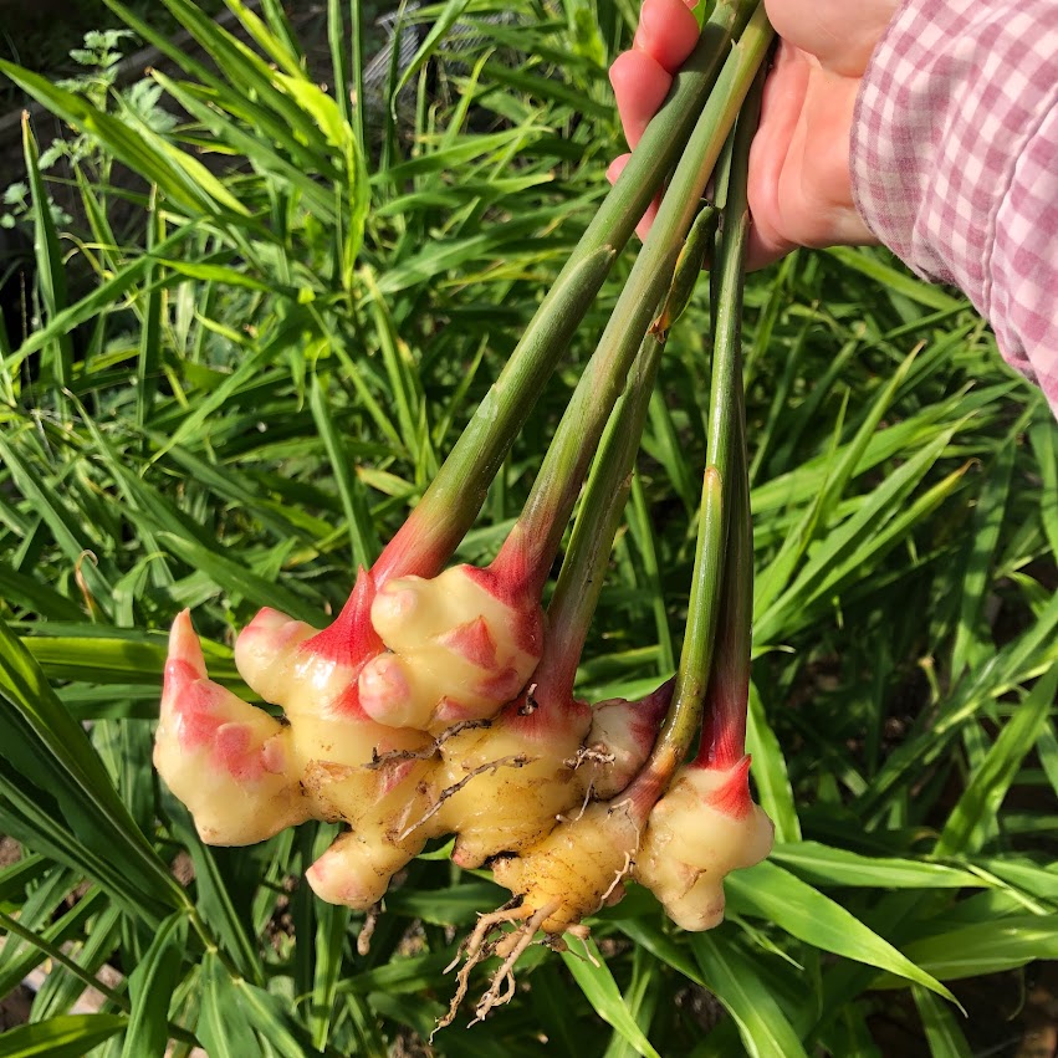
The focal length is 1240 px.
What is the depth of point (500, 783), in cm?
33.3
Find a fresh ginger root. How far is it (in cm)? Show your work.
Pixel: (449, 649)
Edge pixels: (361, 696), (537, 603)
Span in pixels = √((537 - 361)² + (696 - 603)²) = 199 px
Real span ≈ 5.2 cm
Depth = focal length · real span / span in pixels = 1240 · 5.2 / 199 = 32.4 cm
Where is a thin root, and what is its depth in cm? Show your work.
Pixel: (463, 782)
Edge pixels: (397, 837), (525, 754)
Span in pixels = √((525 - 397)² + (837 - 754)²) = 153 px
Real span ≈ 4.1 cm
Depth = focal length · real span / span in pixels = 1240 · 4.1 / 153 = 33.2 cm
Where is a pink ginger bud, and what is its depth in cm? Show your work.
Pixel: (221, 752)
Edge pixels: (169, 635), (264, 837)
Span in pixels = √((264 - 169)² + (837 - 635)²) = 223 px
Real span ≈ 5.9 cm
Depth = focal length · real span / span in pixels = 1240 · 5.9 / 223 = 32.8 cm
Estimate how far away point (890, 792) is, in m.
0.60
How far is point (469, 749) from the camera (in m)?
0.33
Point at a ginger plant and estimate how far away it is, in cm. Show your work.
Pixel: (704, 700)
Edge pixels: (480, 1013), (756, 96)
Span in pixels = √((756 - 480)² + (1013 - 96)²) = 958 px
Real span ≈ 26.5 cm
Depth = focal length · real span / span in pixels = 1240 · 26.5 / 958 = 34.3 cm
